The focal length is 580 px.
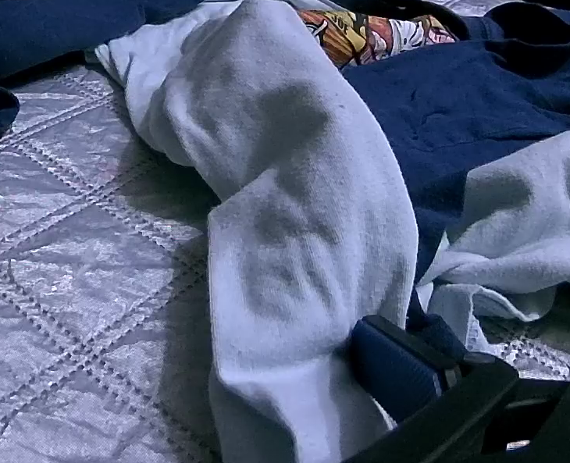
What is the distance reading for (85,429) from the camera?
121 millimetres

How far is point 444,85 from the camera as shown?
0.259 meters

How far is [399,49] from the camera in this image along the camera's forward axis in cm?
25.3

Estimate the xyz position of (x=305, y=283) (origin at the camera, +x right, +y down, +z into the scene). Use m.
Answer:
(0.005, 0.012, 0.134)

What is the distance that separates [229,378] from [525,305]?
98mm

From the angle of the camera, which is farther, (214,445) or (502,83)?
(502,83)

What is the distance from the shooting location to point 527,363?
16.3 centimetres

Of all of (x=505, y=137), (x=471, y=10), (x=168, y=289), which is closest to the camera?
(x=168, y=289)

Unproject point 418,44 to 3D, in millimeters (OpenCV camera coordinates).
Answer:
(67, -88, 264)

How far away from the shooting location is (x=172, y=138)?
184mm

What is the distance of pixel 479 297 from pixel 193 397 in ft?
0.268

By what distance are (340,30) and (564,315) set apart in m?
0.142

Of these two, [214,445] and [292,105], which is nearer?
[214,445]

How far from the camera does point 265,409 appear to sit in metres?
0.119

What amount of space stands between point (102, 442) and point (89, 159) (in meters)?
0.111

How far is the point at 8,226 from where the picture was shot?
6.41 inches

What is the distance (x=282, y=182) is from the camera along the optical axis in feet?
0.485

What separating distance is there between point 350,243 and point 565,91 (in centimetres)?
22.7

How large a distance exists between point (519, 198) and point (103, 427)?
0.141 metres

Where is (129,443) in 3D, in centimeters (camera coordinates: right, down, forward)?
(-3.3, 4.8, 12.1)

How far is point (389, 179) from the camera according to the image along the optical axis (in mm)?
149

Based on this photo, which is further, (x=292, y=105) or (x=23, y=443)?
(x=292, y=105)

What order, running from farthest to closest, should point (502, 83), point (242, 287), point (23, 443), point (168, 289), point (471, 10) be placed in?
point (471, 10)
point (502, 83)
point (168, 289)
point (242, 287)
point (23, 443)
